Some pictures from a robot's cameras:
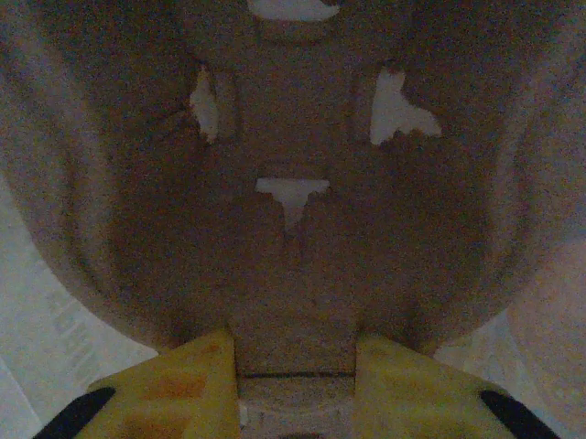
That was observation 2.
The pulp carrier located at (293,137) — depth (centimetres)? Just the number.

10.3

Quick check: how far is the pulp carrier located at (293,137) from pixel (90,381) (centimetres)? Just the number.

13.2

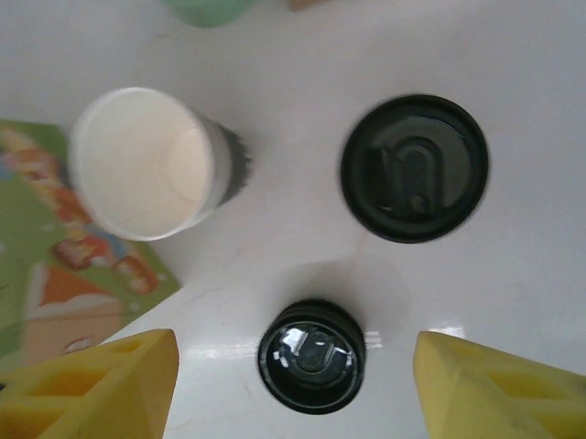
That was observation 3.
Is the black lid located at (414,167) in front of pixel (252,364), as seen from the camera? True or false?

true

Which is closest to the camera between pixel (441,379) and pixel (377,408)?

pixel (441,379)

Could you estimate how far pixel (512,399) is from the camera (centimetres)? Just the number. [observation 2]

6.2

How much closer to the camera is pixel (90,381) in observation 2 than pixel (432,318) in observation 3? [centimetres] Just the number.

17.0

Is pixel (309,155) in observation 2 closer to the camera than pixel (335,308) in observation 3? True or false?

true

